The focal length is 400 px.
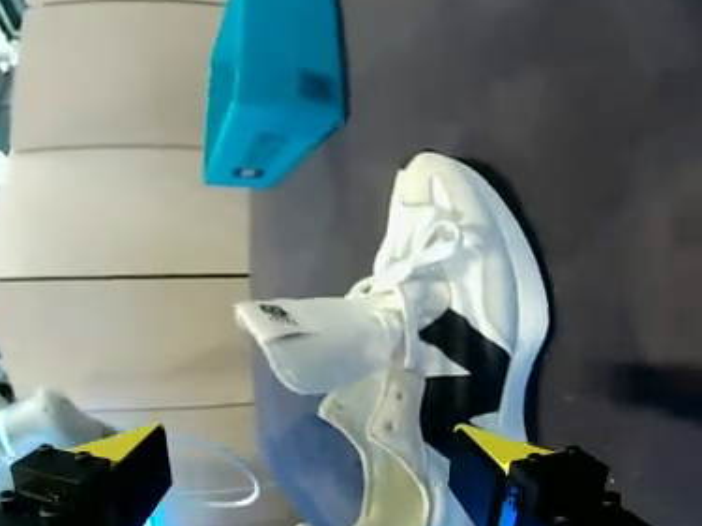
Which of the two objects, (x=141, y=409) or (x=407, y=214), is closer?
(x=407, y=214)

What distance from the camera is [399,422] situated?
194 mm

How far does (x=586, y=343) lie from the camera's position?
197 millimetres

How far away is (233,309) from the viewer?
68.14 inches

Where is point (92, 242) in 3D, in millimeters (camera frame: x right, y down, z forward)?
(-1117, -107, 1452)

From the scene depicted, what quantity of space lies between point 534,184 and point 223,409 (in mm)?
1963

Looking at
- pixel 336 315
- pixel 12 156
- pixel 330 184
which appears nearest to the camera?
pixel 336 315

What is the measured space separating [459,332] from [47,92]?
2121 millimetres

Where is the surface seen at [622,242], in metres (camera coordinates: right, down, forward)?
(0.149, -0.014, 0.178)

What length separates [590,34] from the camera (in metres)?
0.177

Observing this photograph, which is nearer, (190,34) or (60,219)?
(60,219)

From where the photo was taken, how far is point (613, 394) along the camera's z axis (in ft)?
0.579

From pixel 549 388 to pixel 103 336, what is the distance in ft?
5.884

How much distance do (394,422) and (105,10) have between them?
2178 millimetres

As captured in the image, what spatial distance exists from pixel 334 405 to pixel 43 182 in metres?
1.911

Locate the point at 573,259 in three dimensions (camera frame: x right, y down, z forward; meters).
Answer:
(0.133, -0.004, 0.209)

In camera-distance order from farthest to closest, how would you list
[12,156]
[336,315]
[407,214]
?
[12,156] → [407,214] → [336,315]

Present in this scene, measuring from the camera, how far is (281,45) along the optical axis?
44.3 cm

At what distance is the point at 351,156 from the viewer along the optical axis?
1.533 ft

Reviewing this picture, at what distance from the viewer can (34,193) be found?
4.535 ft

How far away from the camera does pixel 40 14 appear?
3.980 feet

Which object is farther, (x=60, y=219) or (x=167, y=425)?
(x=167, y=425)

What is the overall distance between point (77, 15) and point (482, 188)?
2147 millimetres
